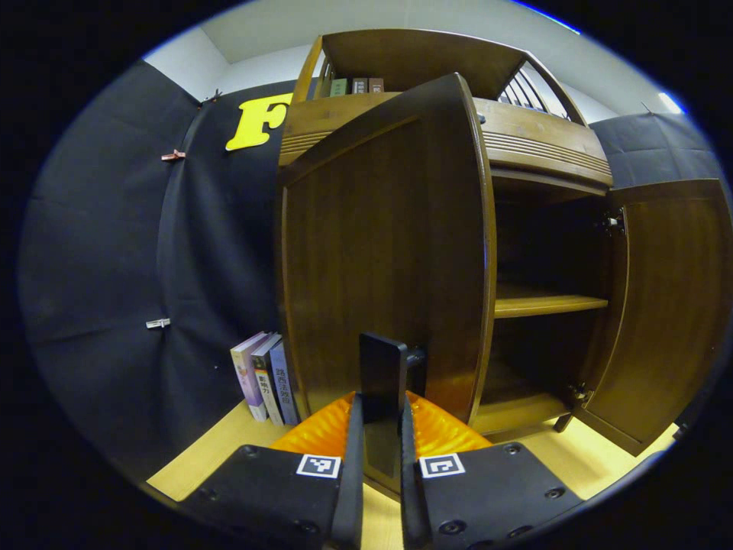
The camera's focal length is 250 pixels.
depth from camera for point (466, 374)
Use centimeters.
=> 12.6 cm or so.
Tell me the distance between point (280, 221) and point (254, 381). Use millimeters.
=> ~448 mm
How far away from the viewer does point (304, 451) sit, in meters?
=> That's 0.070 m.
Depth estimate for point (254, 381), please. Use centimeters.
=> Roughly 50.3 cm.
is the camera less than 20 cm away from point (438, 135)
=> yes
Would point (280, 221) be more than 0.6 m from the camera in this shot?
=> no
